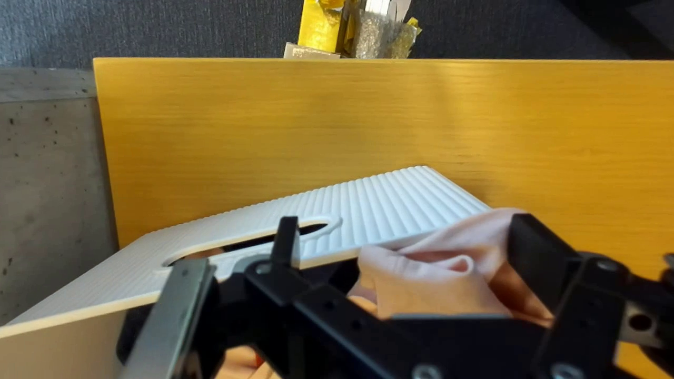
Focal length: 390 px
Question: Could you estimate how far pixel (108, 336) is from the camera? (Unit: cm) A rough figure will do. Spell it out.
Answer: thirty centimetres

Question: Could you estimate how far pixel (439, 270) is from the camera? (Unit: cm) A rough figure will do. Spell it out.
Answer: fifteen centimetres

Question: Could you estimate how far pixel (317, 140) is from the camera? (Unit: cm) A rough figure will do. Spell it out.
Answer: thirty-three centimetres

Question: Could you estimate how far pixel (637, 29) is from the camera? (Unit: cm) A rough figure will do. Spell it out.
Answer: ninety-nine centimetres

